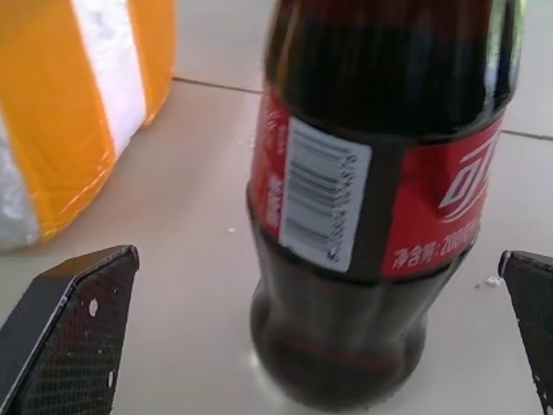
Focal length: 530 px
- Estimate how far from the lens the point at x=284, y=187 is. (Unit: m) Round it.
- 0.11 m
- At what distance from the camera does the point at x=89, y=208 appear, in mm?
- 239 mm
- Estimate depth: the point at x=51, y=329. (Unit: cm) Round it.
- 6 cm
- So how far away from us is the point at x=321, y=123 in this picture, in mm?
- 95 mm
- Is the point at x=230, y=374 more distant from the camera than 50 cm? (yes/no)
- no
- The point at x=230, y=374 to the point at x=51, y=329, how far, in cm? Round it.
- 13 cm
